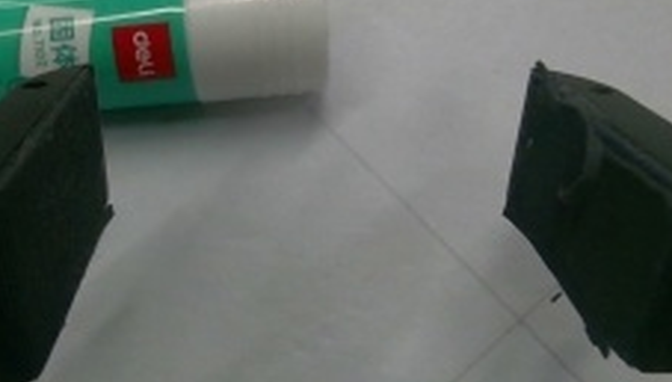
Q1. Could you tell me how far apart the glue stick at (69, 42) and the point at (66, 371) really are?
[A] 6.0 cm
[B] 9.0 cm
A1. [A] 6.0 cm

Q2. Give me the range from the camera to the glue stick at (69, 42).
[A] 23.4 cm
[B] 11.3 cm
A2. [B] 11.3 cm

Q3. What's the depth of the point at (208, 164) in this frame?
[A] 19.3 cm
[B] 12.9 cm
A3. [B] 12.9 cm

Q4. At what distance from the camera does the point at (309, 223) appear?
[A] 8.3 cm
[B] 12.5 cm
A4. [B] 12.5 cm

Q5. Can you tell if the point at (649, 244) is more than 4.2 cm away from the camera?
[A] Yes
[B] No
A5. [A] Yes

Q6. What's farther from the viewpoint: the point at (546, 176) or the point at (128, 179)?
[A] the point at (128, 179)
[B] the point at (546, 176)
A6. [A] the point at (128, 179)

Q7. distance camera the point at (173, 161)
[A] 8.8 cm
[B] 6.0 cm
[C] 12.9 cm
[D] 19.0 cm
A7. [C] 12.9 cm

